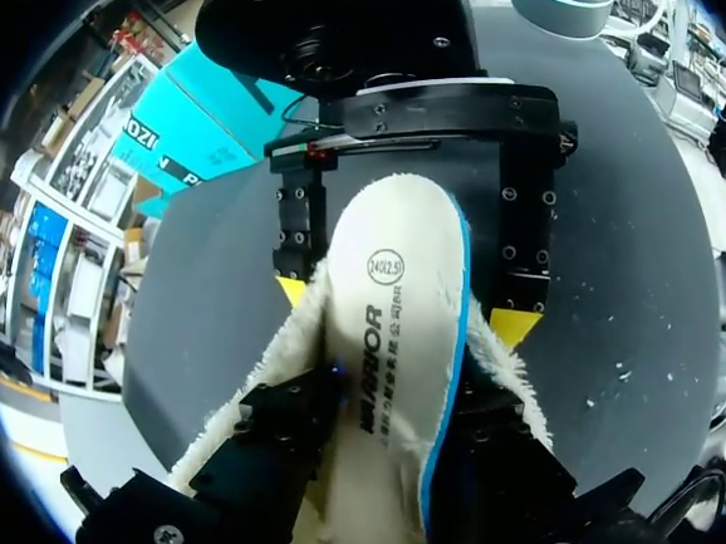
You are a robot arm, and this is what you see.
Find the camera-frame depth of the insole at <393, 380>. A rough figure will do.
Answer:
86 mm.
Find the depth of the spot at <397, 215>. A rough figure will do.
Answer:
98 mm.
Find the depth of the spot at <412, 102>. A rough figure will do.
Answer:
76 mm.
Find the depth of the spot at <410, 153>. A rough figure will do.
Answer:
173 mm.
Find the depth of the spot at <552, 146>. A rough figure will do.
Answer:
63 mm.
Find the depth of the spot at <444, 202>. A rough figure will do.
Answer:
90 mm.
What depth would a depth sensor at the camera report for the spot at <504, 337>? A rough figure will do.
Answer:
88 mm.
